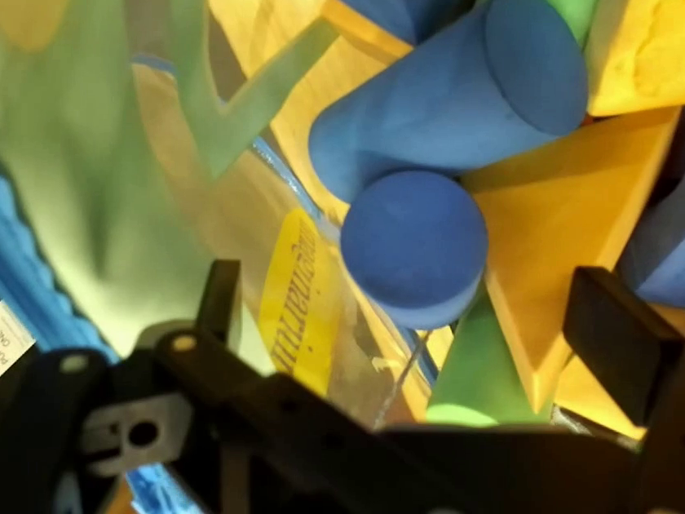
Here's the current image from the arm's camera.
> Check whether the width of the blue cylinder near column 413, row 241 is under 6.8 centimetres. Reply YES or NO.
YES
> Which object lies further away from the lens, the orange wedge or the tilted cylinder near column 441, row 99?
I think the orange wedge.
